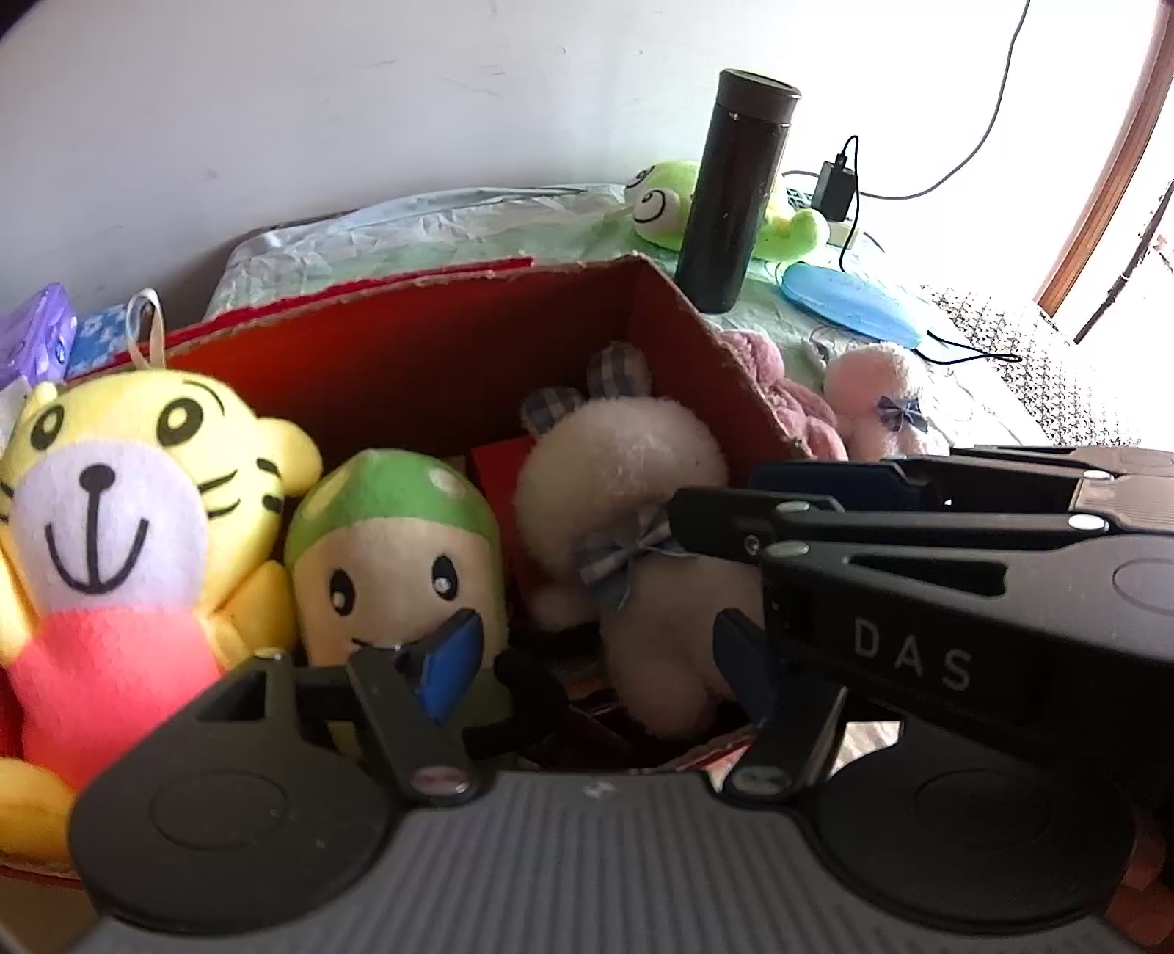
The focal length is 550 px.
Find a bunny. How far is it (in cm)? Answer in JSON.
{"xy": [609, 459], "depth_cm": 17.6}
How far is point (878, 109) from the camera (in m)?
0.571
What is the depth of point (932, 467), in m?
0.129
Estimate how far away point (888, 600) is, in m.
0.064
